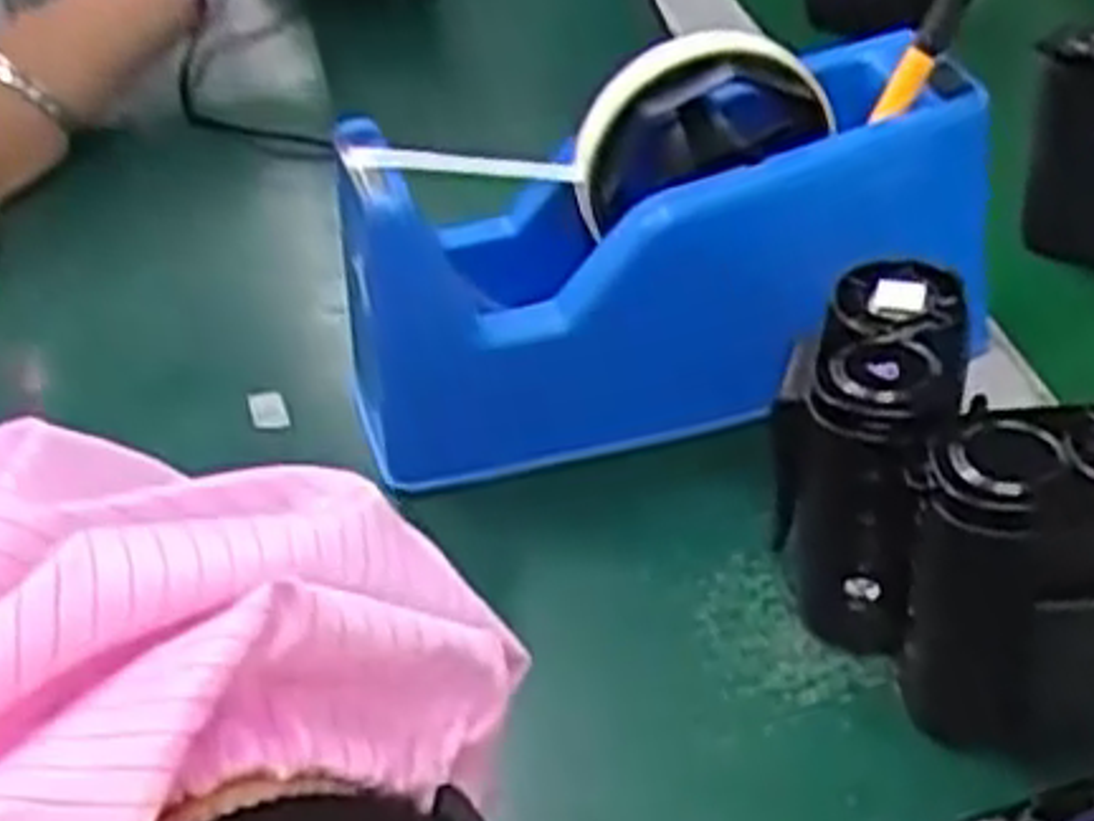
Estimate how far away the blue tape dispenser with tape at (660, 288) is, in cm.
46.6
